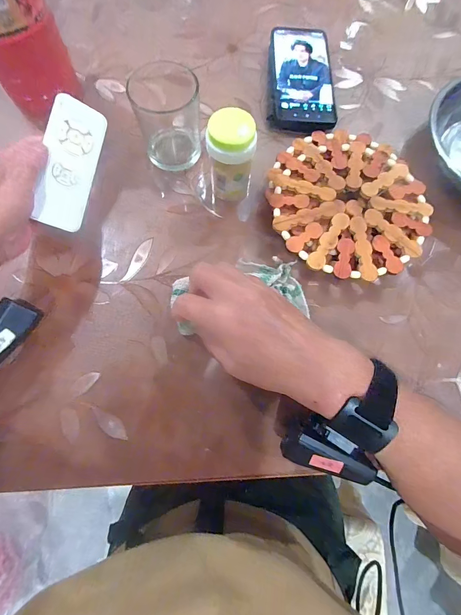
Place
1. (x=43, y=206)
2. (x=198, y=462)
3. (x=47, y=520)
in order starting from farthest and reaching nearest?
(x=47, y=520) > (x=43, y=206) > (x=198, y=462)

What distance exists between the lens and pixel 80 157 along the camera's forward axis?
315 mm

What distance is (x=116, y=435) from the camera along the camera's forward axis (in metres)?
0.275

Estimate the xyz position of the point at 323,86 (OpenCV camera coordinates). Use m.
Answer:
(0.119, -0.281, 0.389)

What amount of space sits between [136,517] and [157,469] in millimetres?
265

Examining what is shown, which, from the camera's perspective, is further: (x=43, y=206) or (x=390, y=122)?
(x=390, y=122)

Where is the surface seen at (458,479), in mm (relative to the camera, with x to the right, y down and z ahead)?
(159, 120, 213)

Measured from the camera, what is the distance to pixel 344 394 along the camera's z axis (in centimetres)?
20.6

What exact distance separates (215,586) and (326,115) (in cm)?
49.8

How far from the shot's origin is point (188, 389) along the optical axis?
0.287m

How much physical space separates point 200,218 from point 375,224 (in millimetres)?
183

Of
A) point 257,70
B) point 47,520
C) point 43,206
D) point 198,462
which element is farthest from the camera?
point 47,520

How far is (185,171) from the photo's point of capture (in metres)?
0.361

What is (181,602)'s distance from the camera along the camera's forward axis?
0.224m

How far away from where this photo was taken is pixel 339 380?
8.14 inches

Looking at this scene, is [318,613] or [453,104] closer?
[318,613]

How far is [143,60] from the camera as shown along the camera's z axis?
0.416 metres

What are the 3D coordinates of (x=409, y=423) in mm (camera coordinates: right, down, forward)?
(125, 81, 213)

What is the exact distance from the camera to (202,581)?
24.6 centimetres

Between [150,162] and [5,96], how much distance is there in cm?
21.0

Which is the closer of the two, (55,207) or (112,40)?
(55,207)

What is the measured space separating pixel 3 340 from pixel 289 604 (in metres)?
0.310

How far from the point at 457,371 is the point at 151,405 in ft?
0.965
